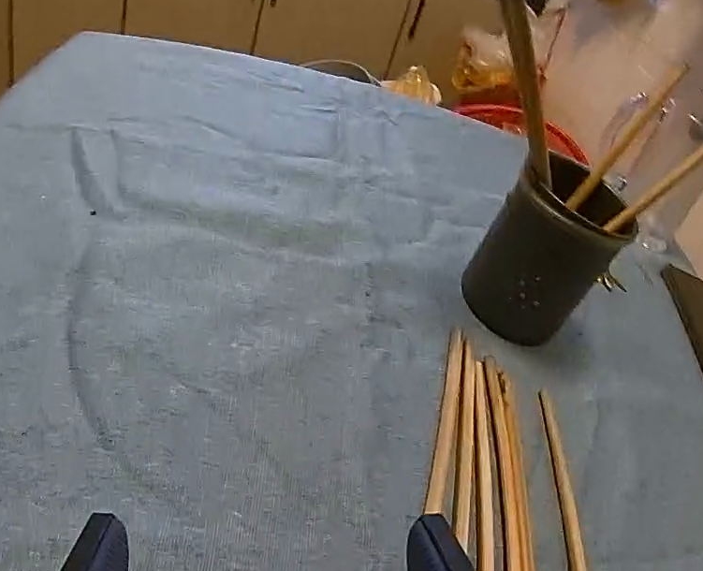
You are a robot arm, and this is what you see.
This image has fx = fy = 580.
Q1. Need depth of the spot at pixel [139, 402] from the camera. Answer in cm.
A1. 23.9 cm.

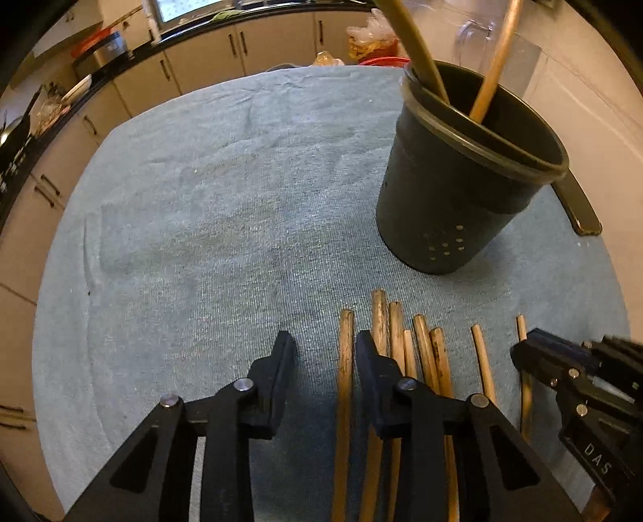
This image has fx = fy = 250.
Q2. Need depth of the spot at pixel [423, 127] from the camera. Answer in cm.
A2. 7.4 cm.

